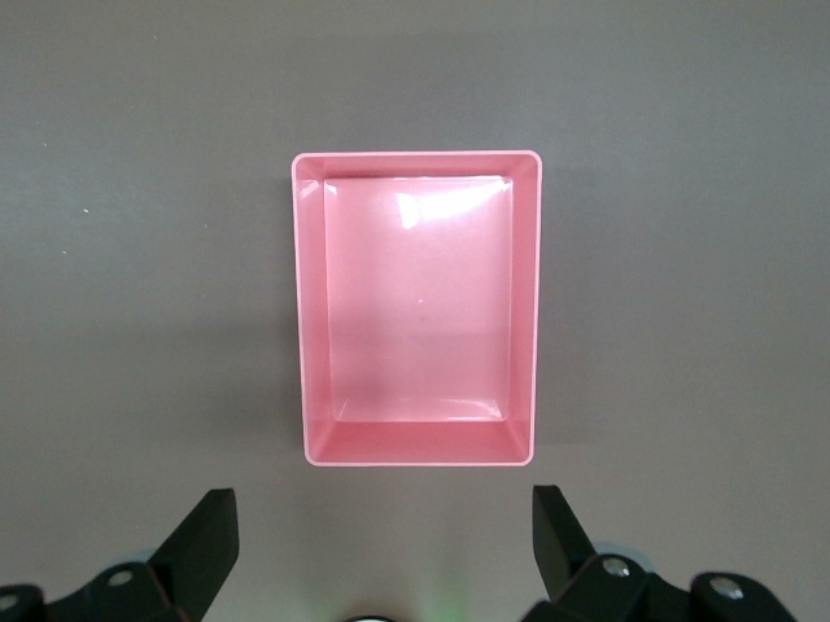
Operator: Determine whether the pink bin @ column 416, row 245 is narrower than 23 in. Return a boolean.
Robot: true
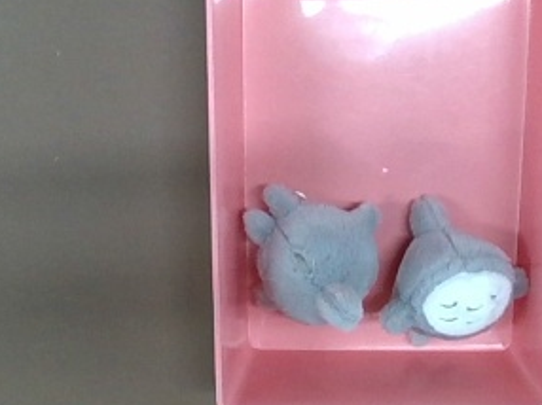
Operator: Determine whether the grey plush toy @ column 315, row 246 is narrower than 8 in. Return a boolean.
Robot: true
